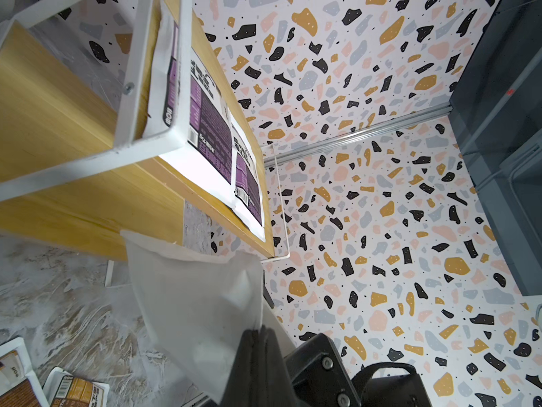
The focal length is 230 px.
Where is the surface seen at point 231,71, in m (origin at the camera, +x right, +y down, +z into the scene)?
(-0.109, -0.333, 0.623)

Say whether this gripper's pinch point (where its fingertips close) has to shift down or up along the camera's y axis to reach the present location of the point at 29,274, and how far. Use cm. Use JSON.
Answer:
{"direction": "down", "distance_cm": 4.2}

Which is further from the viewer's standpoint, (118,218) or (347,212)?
(347,212)

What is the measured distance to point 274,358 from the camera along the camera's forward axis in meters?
0.073

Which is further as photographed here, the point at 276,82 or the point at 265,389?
the point at 276,82

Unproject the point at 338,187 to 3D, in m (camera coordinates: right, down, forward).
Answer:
(0.252, -0.053, 0.878)

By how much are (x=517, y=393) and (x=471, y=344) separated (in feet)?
0.390

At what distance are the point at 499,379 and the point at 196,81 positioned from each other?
92.9 centimetres

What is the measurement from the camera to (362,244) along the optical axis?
2.616 ft

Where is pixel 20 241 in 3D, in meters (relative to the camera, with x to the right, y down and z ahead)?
(-0.361, 0.051, 0.307)

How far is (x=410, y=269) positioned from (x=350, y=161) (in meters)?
0.405

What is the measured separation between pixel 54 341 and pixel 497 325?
101.0 centimetres

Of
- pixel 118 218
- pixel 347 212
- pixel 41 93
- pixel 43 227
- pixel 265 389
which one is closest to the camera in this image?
pixel 265 389

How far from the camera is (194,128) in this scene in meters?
0.155

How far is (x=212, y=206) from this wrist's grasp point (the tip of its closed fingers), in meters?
0.113

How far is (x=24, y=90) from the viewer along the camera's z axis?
0.217 meters

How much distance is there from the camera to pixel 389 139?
2.913 ft

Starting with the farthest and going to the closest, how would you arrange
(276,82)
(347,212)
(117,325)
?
(347,212)
(276,82)
(117,325)

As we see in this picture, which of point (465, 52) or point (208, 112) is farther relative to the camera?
point (465, 52)

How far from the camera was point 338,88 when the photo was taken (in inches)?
28.57

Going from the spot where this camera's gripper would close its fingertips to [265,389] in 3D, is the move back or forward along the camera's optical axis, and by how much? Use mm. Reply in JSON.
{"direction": "back", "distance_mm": 32}

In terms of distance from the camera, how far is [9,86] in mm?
206

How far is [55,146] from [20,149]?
0.033 metres

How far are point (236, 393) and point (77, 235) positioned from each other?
10.59 inches

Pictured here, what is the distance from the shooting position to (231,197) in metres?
0.196

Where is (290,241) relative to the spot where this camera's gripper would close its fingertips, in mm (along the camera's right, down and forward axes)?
(74, 83, 764)

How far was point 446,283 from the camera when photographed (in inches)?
27.95
